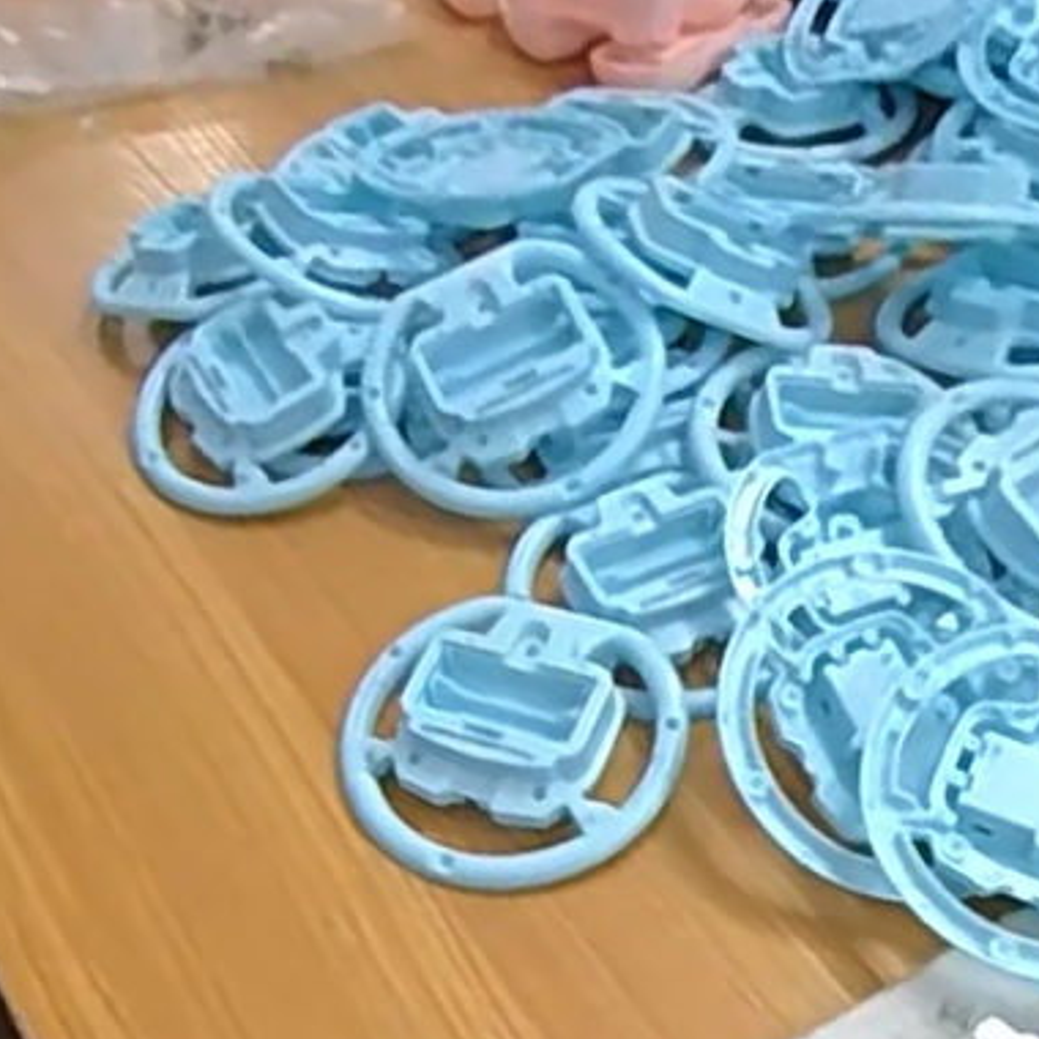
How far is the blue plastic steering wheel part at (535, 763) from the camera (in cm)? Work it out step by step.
Opposite edges: (337, 738), (689, 738)
Real span ≈ 10.7 cm
Span in pixels = 689 - 337 = 352 px
Focal length ≈ 1690 px
Depth = focal length · real span / span in pixels = 1690 · 10.7 / 352 = 51.4 cm
